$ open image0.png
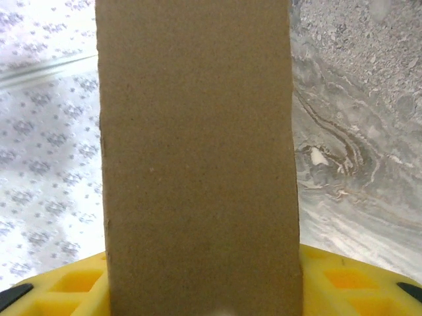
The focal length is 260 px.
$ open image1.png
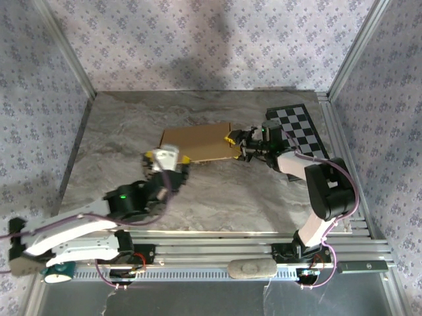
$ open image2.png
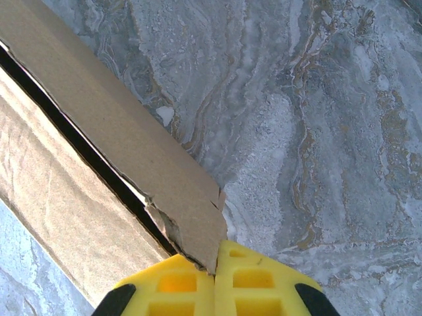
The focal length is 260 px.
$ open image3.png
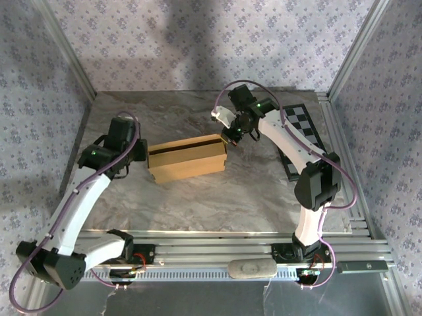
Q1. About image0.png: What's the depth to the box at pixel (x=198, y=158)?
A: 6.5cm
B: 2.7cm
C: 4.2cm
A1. A

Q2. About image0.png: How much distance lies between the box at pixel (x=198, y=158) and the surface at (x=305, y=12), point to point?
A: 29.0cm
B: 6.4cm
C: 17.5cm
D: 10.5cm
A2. C

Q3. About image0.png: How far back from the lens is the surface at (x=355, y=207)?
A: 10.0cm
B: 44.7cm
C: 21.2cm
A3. C

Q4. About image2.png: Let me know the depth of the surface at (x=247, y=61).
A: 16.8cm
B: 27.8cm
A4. B

